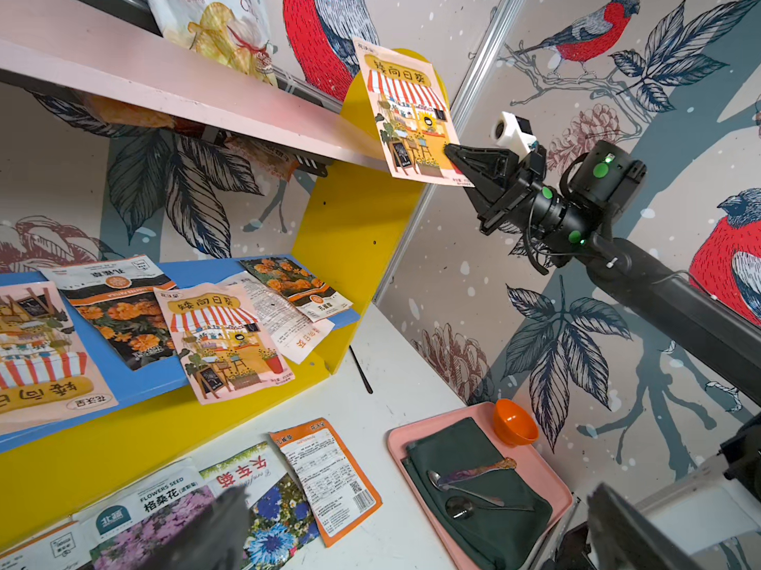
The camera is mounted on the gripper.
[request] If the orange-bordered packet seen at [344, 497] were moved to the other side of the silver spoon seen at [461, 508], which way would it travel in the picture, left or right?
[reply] Right
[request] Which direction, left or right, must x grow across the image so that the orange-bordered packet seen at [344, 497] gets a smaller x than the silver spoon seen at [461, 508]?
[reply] Right
